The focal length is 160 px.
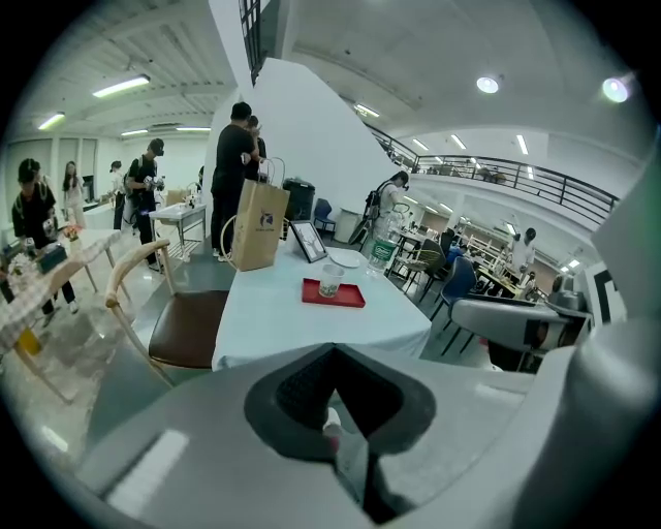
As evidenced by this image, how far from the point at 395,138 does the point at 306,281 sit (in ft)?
18.228

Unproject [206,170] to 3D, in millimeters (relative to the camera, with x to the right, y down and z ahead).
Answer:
(-1901, -1442, 1742)

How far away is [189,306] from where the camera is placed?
518mm

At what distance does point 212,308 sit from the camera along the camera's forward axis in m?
0.559

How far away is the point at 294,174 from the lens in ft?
8.926

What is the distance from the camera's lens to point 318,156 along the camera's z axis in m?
2.719

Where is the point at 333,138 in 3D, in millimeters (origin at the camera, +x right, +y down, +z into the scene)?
(13, -2592, 2641)

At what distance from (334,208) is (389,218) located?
1.619m

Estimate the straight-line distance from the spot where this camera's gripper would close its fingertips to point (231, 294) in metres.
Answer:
0.373

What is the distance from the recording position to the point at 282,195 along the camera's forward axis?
438 mm

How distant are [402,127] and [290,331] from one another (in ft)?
18.715

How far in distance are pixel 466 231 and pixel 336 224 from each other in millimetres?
3876

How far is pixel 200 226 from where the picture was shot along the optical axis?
1944mm

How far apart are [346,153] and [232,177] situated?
2.549m

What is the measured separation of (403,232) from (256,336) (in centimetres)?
244.8

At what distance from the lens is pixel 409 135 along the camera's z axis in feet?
11.804

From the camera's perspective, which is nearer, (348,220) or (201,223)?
(201,223)

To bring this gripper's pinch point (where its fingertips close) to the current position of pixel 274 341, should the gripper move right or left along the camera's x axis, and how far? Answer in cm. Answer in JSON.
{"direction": "left", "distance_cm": 12.7}

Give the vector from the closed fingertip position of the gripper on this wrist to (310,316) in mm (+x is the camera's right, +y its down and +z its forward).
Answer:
(-64, 74, 273)

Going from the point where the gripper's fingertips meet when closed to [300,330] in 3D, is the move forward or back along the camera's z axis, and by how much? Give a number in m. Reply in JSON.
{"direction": "forward", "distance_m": 0.227}

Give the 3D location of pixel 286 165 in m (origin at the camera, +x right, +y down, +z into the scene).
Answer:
(-0.872, -1.922, 2.603)

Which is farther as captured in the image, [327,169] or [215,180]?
[327,169]

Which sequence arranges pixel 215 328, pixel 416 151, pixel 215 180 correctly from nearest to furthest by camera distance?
pixel 215 328 < pixel 215 180 < pixel 416 151

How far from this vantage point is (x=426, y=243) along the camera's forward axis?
1.816 metres

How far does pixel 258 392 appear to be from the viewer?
49 millimetres

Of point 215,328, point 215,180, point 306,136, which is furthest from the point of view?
point 306,136

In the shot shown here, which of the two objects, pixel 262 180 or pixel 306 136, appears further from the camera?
pixel 306 136
